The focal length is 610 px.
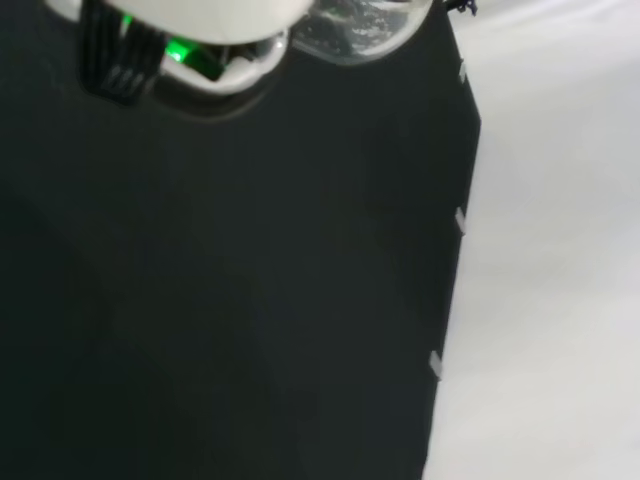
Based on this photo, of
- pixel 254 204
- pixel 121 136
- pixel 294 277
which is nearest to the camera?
pixel 121 136

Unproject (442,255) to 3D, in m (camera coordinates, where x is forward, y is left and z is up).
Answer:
(0.874, -0.171, -0.021)

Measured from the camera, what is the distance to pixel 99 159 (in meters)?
0.349

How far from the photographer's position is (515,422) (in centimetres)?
74.2

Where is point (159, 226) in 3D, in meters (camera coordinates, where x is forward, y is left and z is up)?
(0.386, 0.103, 0.009)

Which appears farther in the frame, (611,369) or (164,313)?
(611,369)

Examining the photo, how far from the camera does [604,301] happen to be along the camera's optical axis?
0.786 meters

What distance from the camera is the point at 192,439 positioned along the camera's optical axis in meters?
0.397

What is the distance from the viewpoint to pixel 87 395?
1.081ft

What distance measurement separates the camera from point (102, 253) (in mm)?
345

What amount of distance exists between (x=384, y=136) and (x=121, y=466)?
0.490 meters

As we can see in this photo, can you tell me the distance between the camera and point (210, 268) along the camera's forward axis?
16.76 inches

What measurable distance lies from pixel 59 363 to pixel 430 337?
565mm

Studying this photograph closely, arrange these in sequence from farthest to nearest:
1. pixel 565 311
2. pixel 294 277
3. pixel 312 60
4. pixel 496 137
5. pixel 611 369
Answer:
pixel 496 137, pixel 565 311, pixel 611 369, pixel 312 60, pixel 294 277

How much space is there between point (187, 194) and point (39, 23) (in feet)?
0.440

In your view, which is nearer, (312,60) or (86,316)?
(86,316)

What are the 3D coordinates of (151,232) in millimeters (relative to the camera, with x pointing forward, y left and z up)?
(380, 106, 5)

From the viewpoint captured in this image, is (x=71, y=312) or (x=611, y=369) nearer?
(x=71, y=312)

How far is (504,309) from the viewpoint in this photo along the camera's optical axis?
0.851m

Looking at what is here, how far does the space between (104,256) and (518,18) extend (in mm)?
1083

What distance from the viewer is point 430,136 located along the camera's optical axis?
872mm

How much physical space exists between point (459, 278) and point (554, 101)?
37.9cm

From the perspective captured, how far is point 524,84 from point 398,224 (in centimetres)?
53.6
